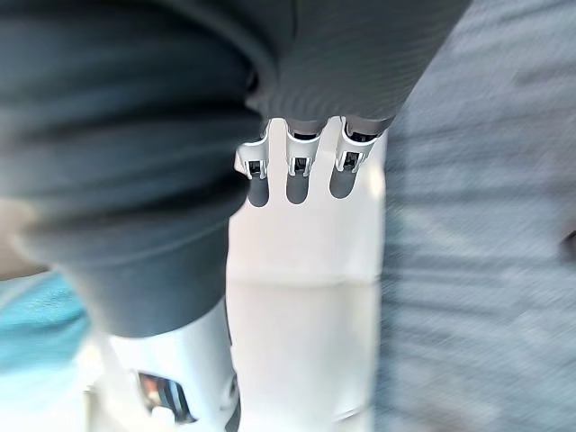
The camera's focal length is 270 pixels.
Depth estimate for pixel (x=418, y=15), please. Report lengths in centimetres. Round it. Approximately 6 cm
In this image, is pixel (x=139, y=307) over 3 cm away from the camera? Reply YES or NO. YES
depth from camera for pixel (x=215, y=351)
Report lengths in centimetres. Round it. Approximately 8 cm
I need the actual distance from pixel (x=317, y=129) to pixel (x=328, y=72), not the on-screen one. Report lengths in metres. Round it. Approximately 0.07 m
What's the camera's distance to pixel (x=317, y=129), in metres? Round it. Approximately 0.14 m
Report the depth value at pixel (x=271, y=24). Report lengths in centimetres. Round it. Approximately 5 cm
